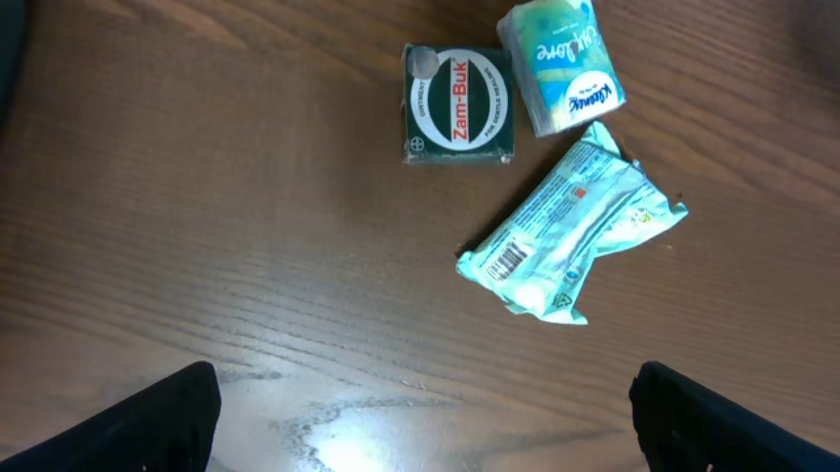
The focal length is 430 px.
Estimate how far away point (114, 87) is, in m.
0.24
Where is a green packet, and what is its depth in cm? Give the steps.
Location: (596, 209)
Edges: (507, 305), (641, 172)
Span in the image = sqrt((641 - 507)^2 + (305 - 172)^2) = 189 px
Physical span ≈ 10.7 cm
Distance = focal length * physical span / span in the image = 430 * 10.7 / 189 = 24.3 cm
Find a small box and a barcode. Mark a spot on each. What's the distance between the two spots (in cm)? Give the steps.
Small box: at (460, 78), depth ≈ 23.8 cm
Barcode: at (515, 256), depth ≈ 24.4 cm
Difference across the image ≈ 10.5 cm
Depth difference = 24.4 - 23.8 = 0.6 cm
Total distance = sqrt(difference across the image^2 + depth difference^2) = sqrt(10.5^2 + 0.6^2) = 10.5 cm
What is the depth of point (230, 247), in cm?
24.7
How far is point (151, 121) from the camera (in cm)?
23.9
